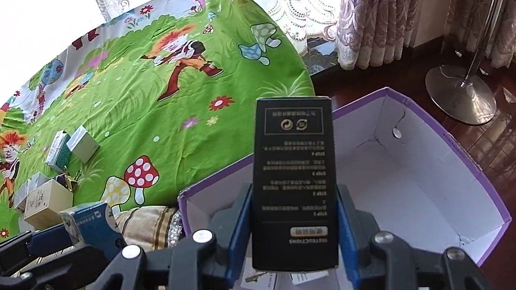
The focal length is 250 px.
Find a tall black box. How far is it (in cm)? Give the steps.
Pixel: (294, 180)
Edge pixels: (252, 185), (336, 183)
Size in pixels = √((336 - 252)² + (185 - 183)²) = 84 px
Physical size ≈ 3.7 cm
Depth = focal length × physical size / size in pixels = 250 × 3.7 / 84 = 11.0 cm
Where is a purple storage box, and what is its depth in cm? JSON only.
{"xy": [444, 180], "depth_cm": 28.2}
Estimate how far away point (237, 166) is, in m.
0.269
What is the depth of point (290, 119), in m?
0.117
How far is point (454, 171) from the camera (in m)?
0.260
